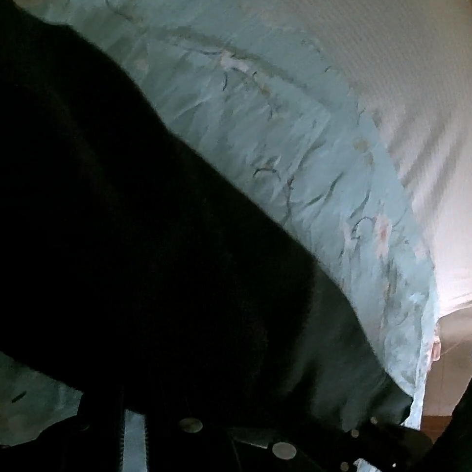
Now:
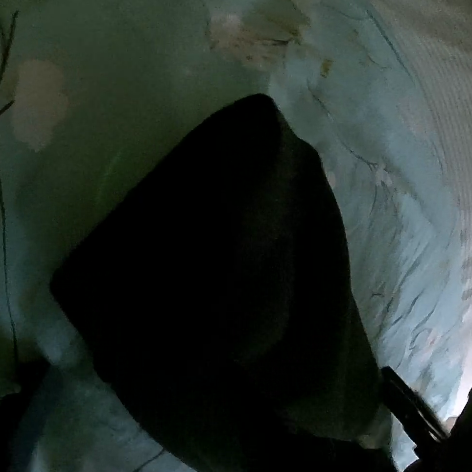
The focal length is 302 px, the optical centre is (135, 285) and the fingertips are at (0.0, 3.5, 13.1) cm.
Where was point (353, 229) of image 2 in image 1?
[192, 105]
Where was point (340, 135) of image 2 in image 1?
[154, 34]
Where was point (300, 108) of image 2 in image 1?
[93, 22]
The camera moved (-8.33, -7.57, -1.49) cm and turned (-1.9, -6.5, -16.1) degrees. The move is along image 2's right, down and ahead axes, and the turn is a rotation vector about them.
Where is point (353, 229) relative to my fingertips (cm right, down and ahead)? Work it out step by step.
Same point in image 1: (192, 105)
Lens distortion: too large to triangulate
Estimated depth ≈ 19.4 cm
Right of the camera ≈ 17.6 cm
Down from the camera ≈ -4.5 cm
From the fingertips = (right, down, depth) − fingertips = (17.6, -4.5, 19.4) − (0.0, 3.5, 13.1) = (17.6, -8.0, 6.3) cm
Between the fingers? no
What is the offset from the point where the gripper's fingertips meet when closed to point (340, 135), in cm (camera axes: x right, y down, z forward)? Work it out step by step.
Same point in image 1: (154, 34)
Lens distortion: too large to triangulate
Estimated depth ≈ 17.5 cm
Right of the camera ≈ 16.0 cm
Down from the camera ≈ -11.7 cm
From the fingertips = (right, down, depth) − fingertips = (16.0, -11.7, 17.5) − (0.0, 3.5, 13.1) = (16.0, -15.2, 4.4) cm
Between the fingers? no
